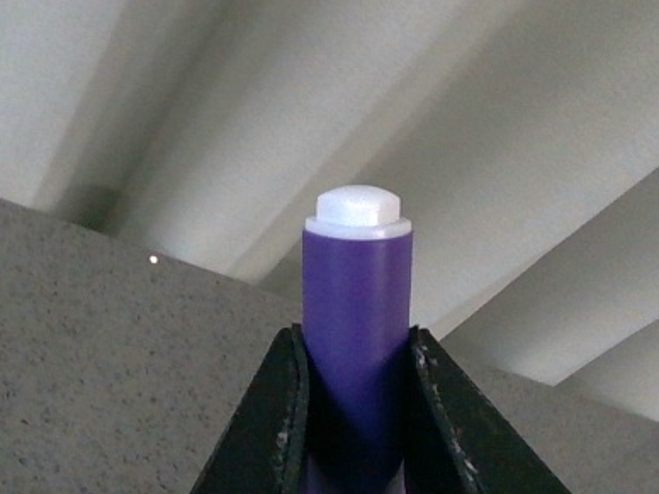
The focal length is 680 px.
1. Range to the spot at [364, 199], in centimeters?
About 9.0cm.
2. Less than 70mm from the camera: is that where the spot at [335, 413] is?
Nope.
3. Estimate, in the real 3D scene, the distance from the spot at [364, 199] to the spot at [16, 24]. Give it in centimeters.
About 26.5cm.
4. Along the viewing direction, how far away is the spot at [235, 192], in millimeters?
About 386mm.
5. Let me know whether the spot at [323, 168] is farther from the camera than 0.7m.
Nope.
